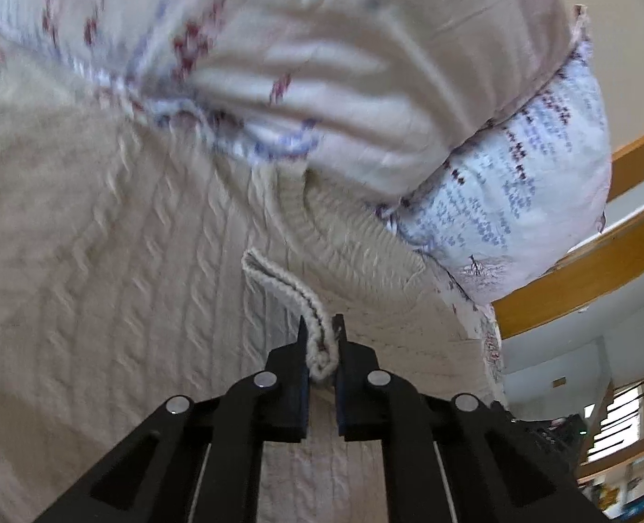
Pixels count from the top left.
I want to know how far point [368, 301] is from the camera. In meters, please. Round it. Answer in a sentence. Answer: Along the camera's viewing axis, point [368, 301] is 0.22 m out.
how far away is point [380, 323] from the camera in this shot
In meters, please. Round it. Answer in a sentence. Answer: Relative to the camera, point [380, 323] sits at a depth of 0.22 m.
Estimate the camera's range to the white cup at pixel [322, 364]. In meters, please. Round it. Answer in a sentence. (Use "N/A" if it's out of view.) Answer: N/A
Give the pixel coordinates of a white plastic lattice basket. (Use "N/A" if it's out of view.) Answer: N/A
